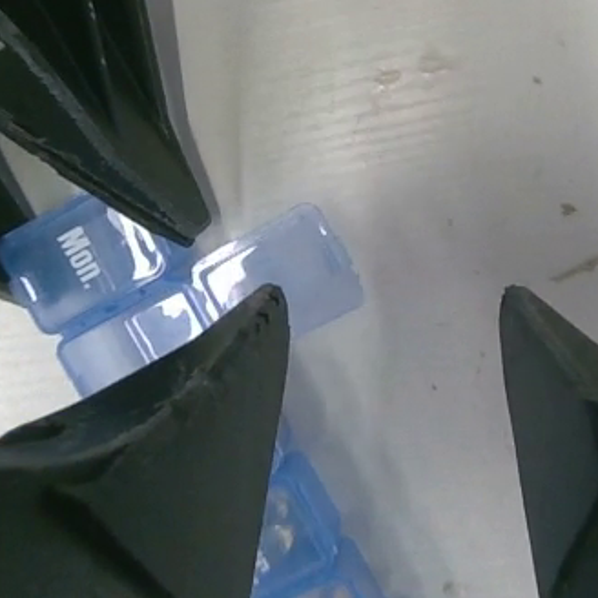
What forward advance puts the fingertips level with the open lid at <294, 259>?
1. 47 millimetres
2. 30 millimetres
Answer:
2. 30 millimetres
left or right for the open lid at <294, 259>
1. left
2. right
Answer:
1. left
